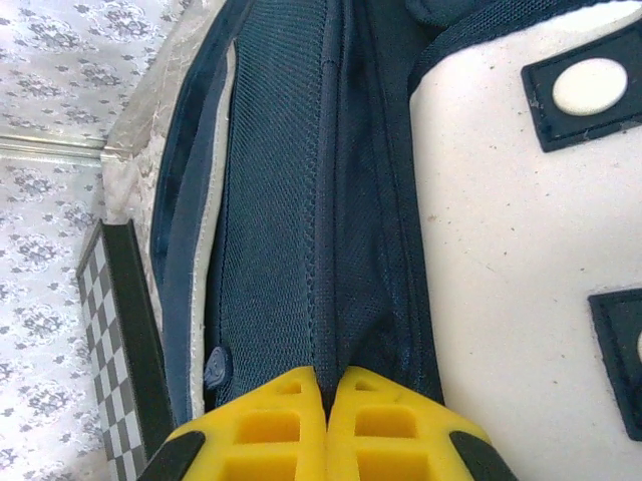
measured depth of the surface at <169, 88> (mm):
463
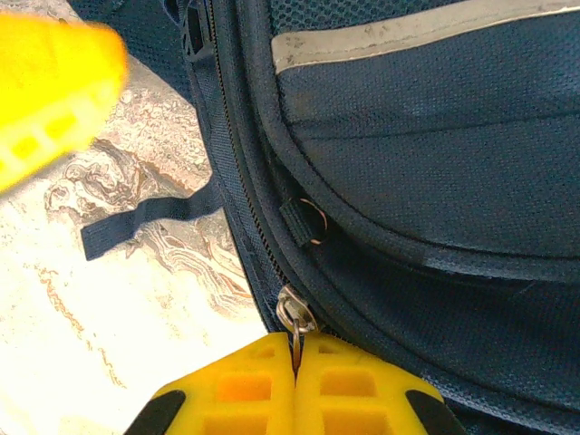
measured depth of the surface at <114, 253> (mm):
251
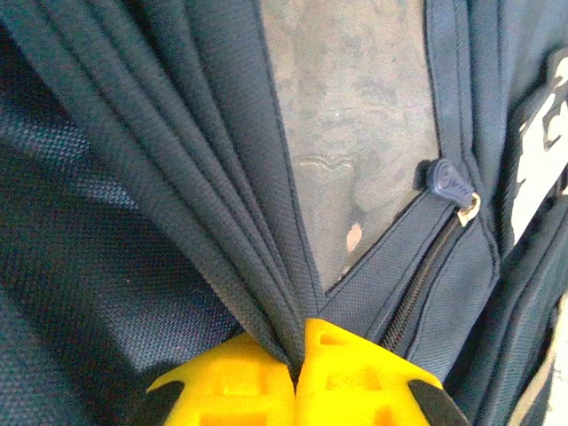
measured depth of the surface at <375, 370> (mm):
67
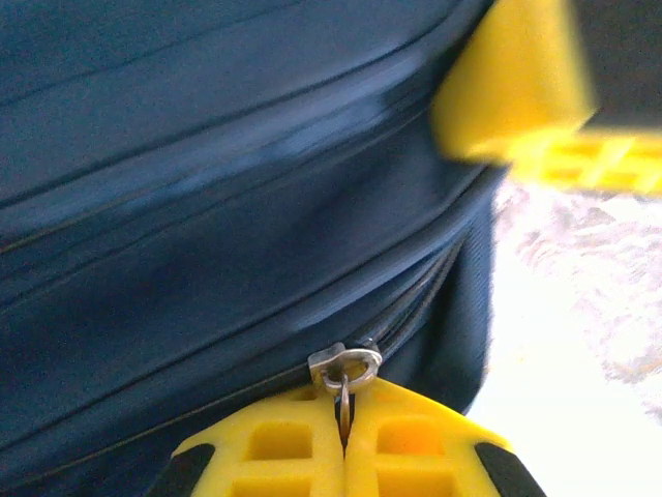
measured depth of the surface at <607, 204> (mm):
259
